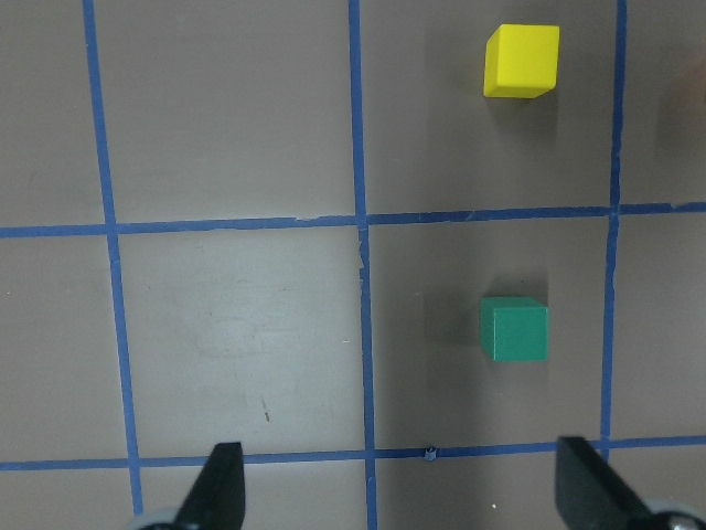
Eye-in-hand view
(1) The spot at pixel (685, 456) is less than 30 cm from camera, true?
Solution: No
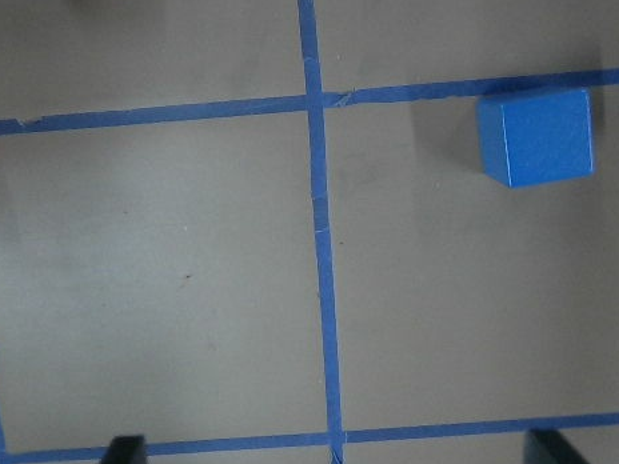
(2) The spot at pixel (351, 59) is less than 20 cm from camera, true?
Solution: No
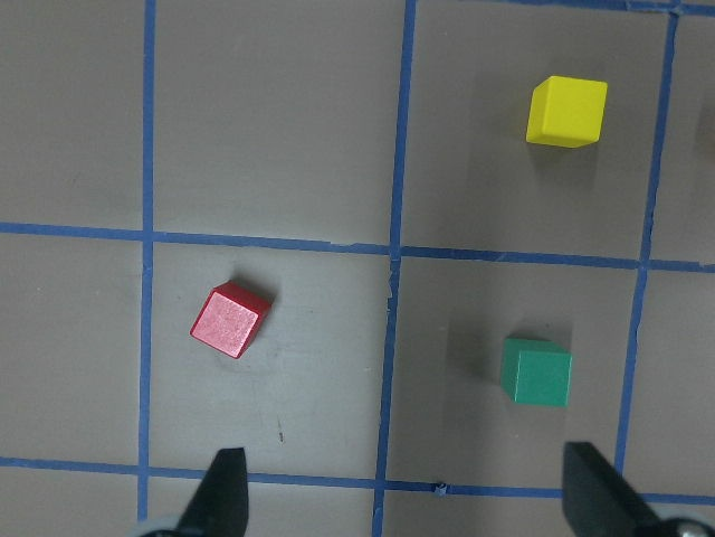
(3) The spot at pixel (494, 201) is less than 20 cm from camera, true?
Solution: No
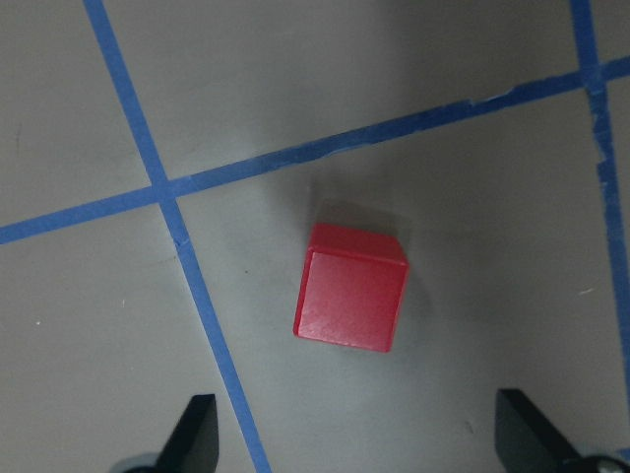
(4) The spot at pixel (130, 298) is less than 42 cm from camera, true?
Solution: Yes
